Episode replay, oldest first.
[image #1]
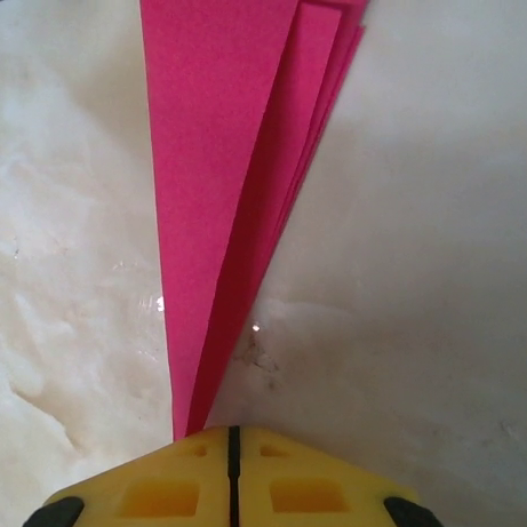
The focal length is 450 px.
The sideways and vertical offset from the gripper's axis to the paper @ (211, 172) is 0 inches to the left and 2 inches up.
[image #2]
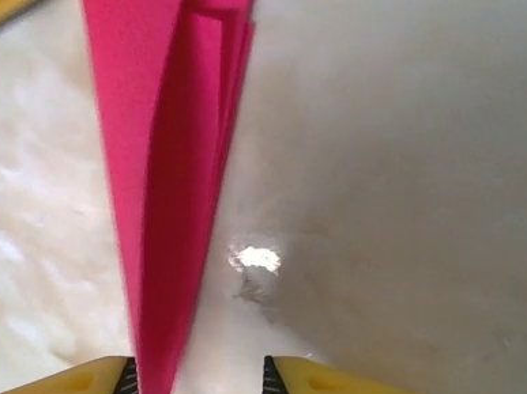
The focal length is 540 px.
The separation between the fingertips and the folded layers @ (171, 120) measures 2 inches.
